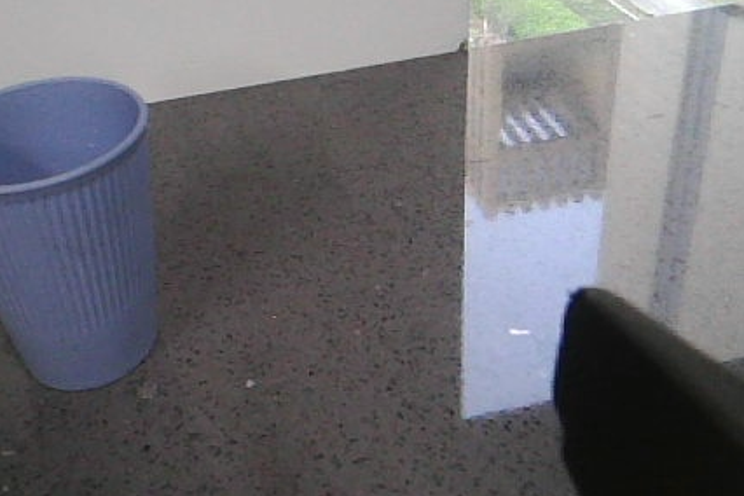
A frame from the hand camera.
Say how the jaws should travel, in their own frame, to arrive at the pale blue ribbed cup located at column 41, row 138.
9.6 cm left, 5.9 cm down, 22.9 cm forward.
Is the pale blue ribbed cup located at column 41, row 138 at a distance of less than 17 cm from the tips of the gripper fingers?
No.
